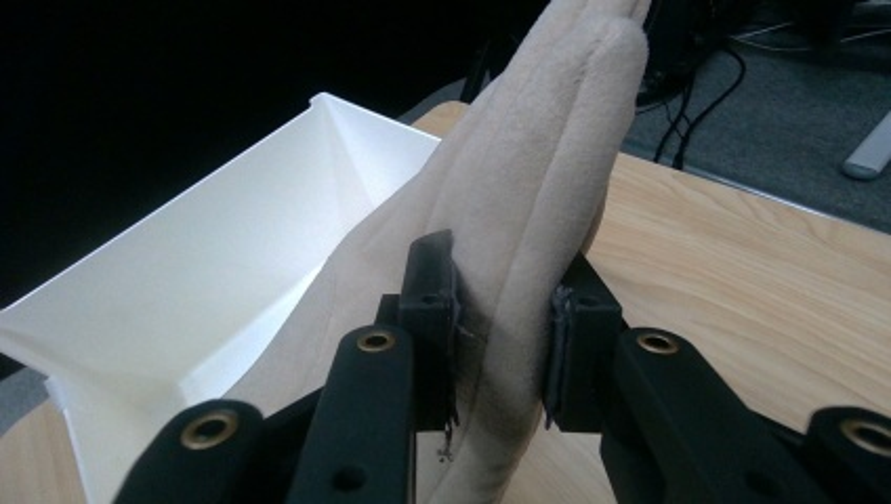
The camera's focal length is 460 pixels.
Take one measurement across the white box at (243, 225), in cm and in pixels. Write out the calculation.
Actual span ~ 28.8 cm
Edge pixels: (57, 404), (363, 110)
Span in the image = sqrt((363 - 57)**2 + (404 - 110)**2) = 424 px
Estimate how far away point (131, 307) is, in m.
0.348
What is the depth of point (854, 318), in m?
0.300
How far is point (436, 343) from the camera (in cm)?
7.6
